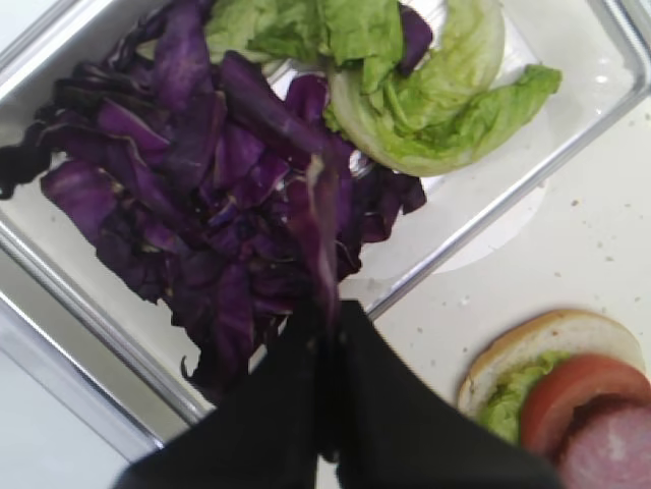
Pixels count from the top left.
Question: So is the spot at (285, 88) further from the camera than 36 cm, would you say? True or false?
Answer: false

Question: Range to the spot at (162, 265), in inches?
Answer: 7.4 in

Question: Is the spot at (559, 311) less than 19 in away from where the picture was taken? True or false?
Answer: true

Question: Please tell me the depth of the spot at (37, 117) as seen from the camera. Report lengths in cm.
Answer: 17.5 cm

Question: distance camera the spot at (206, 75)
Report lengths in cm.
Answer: 17.6 cm

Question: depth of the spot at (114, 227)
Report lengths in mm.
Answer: 179 mm

